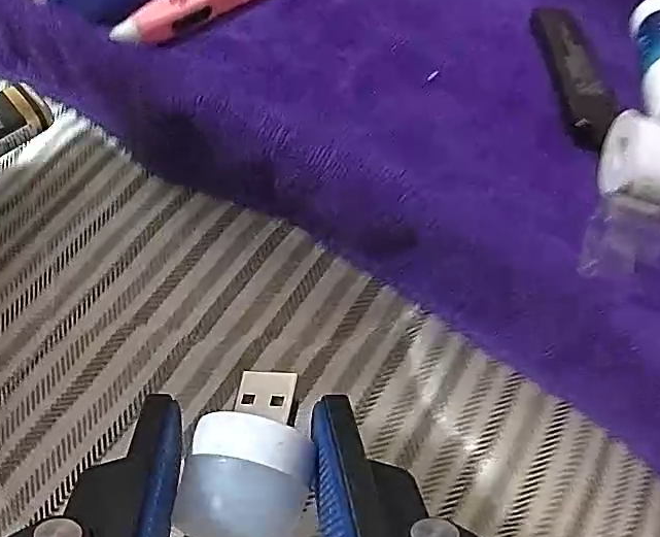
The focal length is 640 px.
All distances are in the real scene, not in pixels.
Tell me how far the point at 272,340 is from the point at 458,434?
0.179 ft

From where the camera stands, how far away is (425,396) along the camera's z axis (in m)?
0.161

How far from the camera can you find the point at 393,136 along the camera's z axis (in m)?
0.207

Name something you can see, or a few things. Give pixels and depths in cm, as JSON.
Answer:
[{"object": "white dome-shaped USB light", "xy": [246, 475], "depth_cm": 10.2}]

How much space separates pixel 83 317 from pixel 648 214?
0.161 metres

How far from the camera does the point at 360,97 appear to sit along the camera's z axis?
0.216m

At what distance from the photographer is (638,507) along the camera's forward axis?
146 millimetres

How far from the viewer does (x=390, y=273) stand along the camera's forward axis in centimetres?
17.2

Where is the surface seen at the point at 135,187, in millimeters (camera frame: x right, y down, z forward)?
(-60, -25, 189)

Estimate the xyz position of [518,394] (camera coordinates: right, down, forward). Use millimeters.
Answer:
(51, 33, 162)

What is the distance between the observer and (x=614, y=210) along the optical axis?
0.550 feet

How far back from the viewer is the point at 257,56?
0.736 ft

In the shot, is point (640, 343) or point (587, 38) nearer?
point (640, 343)

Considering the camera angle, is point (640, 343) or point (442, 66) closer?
point (640, 343)

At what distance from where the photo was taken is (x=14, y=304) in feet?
0.532

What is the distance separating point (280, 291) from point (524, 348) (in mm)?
68

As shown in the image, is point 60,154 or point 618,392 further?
point 60,154

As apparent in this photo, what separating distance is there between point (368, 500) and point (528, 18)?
241 mm
